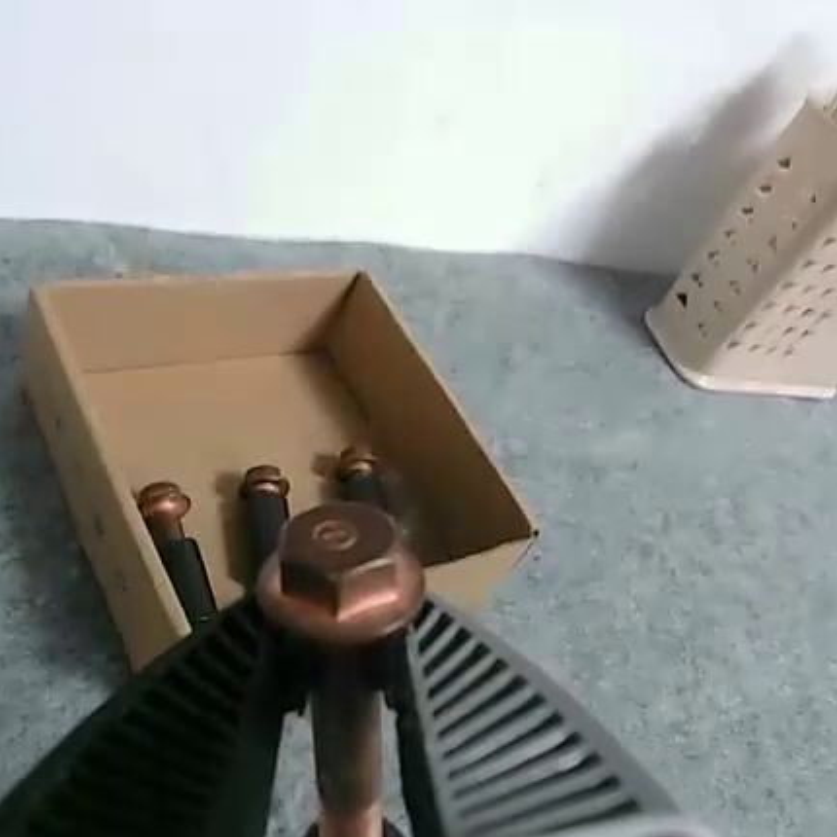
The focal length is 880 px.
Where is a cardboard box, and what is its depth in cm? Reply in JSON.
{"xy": [187, 380], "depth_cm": 39.1}
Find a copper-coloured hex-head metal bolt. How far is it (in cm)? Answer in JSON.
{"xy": [343, 579], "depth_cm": 10.7}
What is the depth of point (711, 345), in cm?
54.2
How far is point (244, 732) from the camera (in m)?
0.10
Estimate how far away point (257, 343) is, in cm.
41.0
